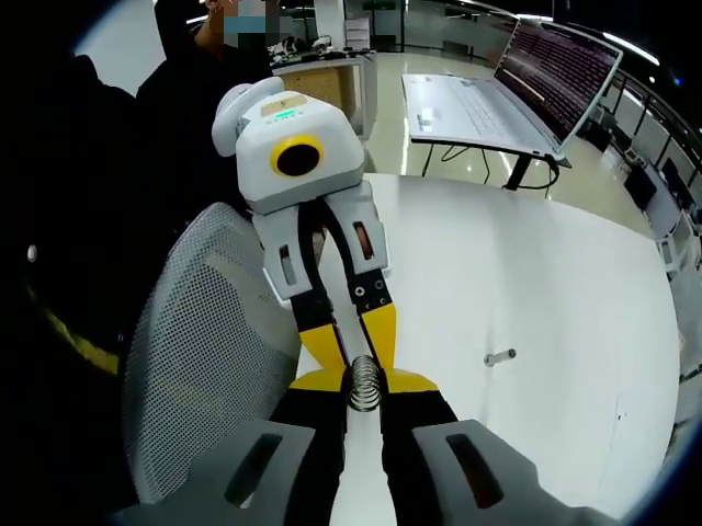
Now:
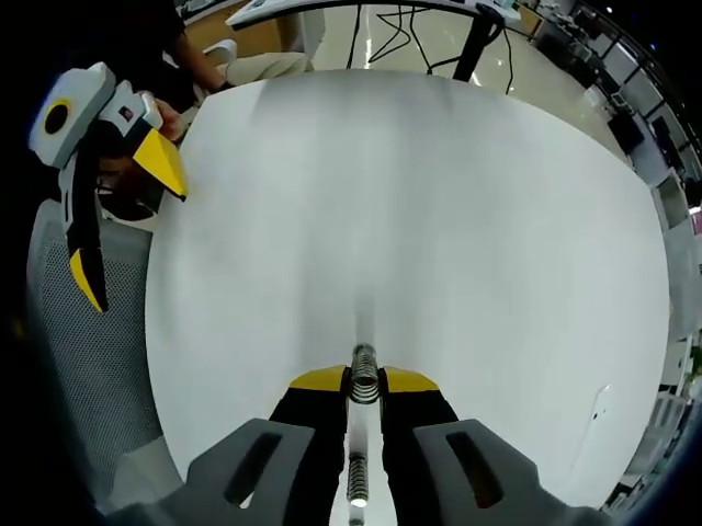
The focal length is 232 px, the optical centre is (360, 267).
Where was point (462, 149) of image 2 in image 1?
[527, 246]
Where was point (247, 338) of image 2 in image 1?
[419, 354]
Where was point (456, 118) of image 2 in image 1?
[522, 224]
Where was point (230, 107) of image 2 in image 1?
[376, 192]
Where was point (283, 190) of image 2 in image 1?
[437, 265]
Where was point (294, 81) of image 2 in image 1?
[422, 184]
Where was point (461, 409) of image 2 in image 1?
[536, 396]
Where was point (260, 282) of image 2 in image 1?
[429, 319]
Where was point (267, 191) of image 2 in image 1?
[427, 264]
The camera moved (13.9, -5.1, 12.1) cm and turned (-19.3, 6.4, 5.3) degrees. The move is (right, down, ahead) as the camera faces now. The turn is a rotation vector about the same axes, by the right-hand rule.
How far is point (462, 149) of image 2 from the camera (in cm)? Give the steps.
In image 1: (527, 246)
Lens distortion: too large to triangulate
Estimated depth ~ 20.4 cm
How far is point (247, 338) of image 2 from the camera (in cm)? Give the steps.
In image 1: (419, 354)
Lens distortion: too large to triangulate
Estimated depth ~ 16.9 cm
